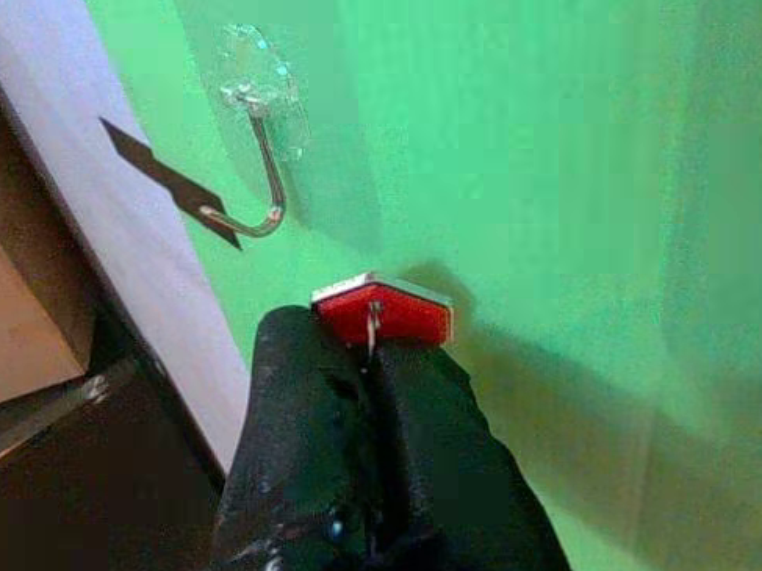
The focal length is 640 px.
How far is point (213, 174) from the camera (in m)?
0.17
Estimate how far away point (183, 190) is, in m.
0.20
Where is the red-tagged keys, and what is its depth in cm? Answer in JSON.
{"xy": [382, 313], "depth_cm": 9.6}
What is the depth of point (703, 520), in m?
0.08
